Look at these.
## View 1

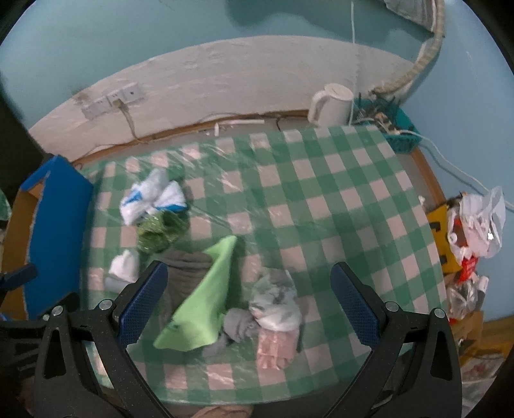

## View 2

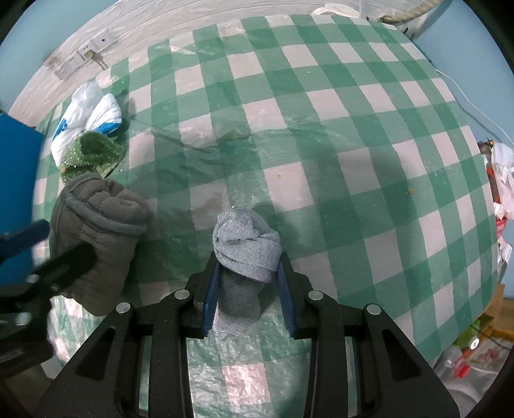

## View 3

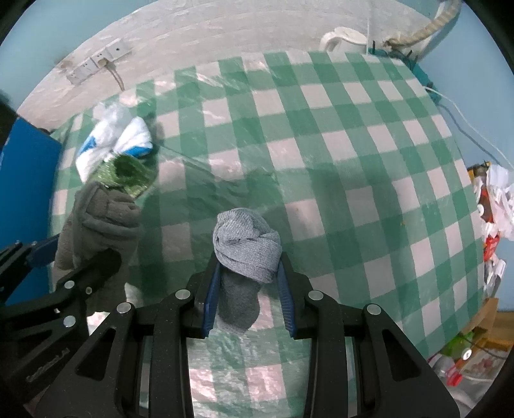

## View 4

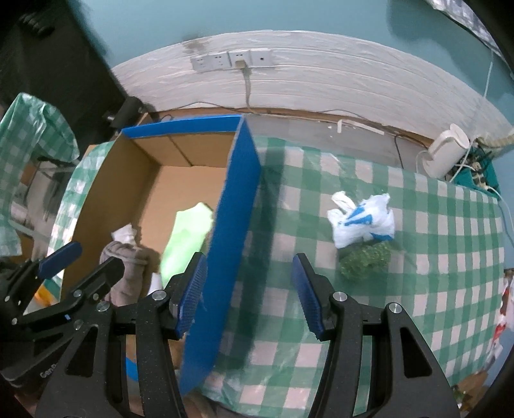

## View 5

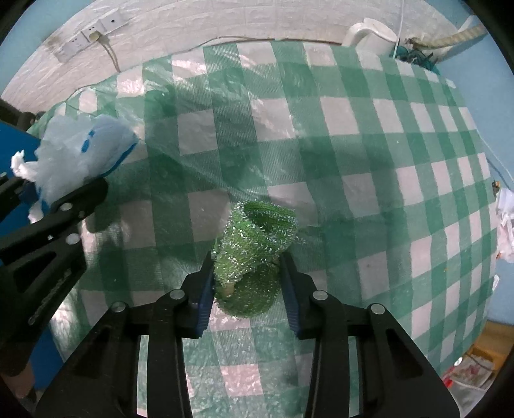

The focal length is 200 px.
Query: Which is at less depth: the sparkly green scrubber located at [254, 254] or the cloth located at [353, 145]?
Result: The sparkly green scrubber is the nearer one.
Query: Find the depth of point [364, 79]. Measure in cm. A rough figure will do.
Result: The depth is 14 cm.
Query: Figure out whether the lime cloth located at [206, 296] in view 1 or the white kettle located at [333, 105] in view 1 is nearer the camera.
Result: That would be the lime cloth.
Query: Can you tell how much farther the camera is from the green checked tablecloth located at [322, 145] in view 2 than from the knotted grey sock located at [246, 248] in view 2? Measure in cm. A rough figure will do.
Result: Something like 5 cm.
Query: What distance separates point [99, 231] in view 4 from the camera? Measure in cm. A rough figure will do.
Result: 25 cm.
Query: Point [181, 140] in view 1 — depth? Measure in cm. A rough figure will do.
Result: Roughly 86 cm.
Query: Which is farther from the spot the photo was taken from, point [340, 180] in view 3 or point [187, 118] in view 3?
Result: Looks like point [187, 118] in view 3.
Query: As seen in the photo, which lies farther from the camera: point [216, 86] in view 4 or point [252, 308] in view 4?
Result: The farther one is point [216, 86] in view 4.
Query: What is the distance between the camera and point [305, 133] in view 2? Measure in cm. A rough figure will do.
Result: The camera is 15 cm from point [305, 133] in view 2.
